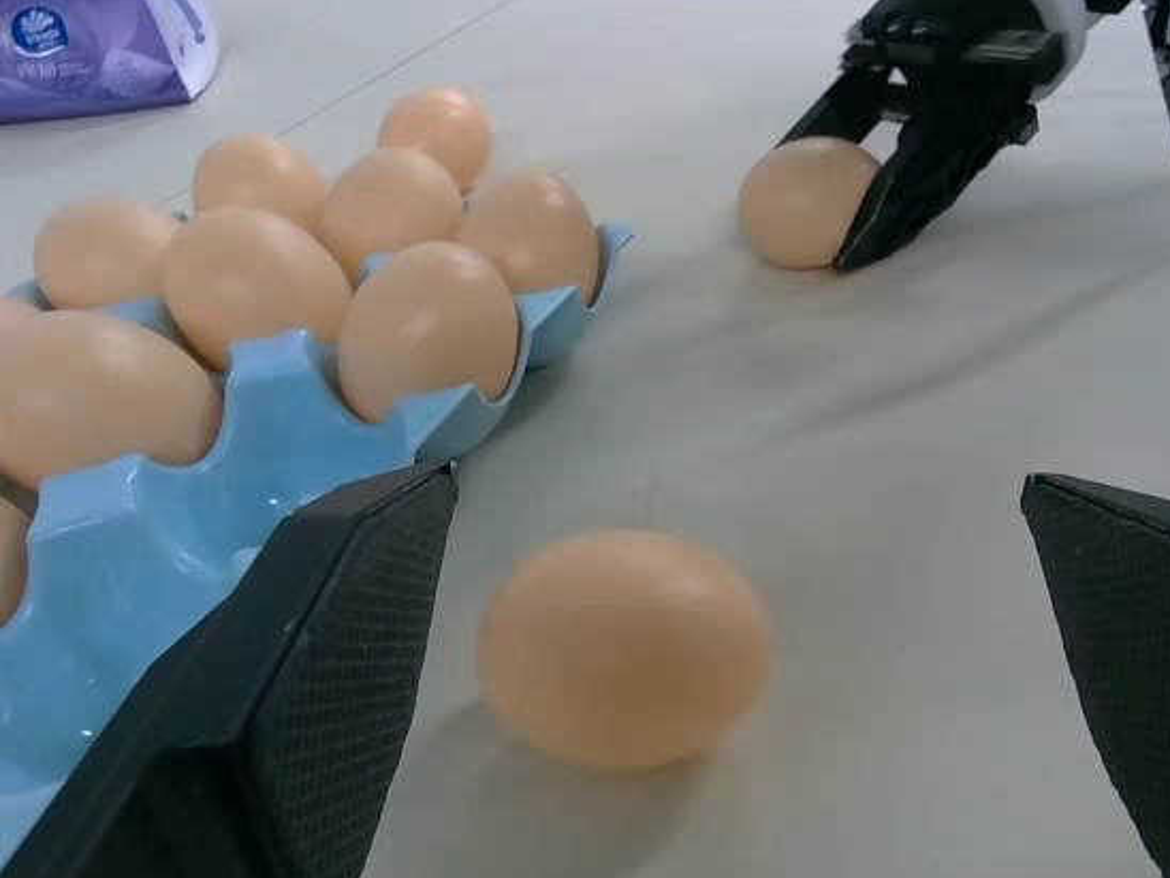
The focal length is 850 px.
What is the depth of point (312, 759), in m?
0.064
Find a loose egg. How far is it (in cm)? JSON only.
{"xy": [622, 646], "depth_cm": 13.6}
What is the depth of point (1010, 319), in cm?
24.5
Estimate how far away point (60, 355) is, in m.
0.166
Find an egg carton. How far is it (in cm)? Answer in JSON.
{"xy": [127, 545], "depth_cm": 15.5}
